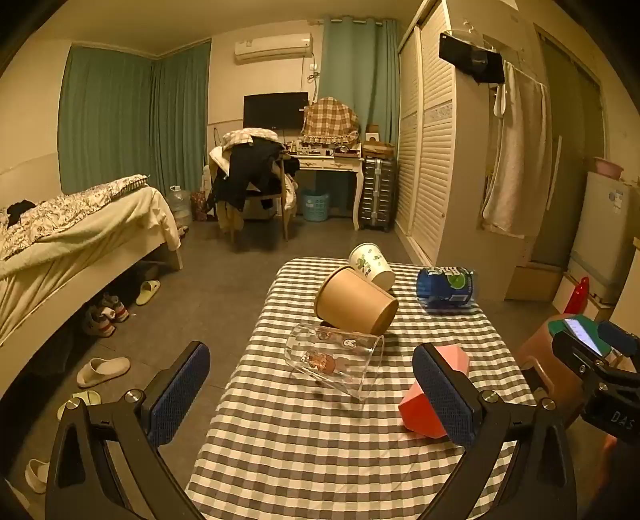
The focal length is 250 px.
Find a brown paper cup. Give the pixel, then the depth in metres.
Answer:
(354, 300), 0.307 metres

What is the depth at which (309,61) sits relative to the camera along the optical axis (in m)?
2.01

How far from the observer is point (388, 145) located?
84.39 inches

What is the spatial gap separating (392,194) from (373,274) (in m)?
2.07

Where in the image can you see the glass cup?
(334, 360)

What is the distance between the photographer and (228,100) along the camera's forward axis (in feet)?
7.66

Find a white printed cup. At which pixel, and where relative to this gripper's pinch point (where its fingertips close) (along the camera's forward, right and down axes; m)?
(372, 266), offset (0.302, 0.110, -0.048)

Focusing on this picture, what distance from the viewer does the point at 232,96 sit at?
2.30 metres

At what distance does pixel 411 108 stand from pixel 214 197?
1.92m

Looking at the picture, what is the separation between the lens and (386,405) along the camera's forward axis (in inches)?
9.37

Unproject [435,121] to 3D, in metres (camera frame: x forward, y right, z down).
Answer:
(1.312, 0.863, -1.065)

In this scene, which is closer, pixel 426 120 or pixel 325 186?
pixel 426 120

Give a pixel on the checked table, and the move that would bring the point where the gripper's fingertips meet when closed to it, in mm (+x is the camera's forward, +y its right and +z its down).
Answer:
(320, 460), offset (51, 9, 139)

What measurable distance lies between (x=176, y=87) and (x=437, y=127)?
329.1 cm

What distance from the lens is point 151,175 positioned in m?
2.81

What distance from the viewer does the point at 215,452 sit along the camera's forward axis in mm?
179

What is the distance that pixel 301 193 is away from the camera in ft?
8.55

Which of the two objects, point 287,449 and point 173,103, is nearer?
point 287,449

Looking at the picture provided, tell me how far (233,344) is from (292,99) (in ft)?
8.31

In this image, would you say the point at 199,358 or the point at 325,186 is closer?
the point at 199,358

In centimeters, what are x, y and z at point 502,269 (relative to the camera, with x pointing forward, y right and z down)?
(120.9, 120.7, -3.0)
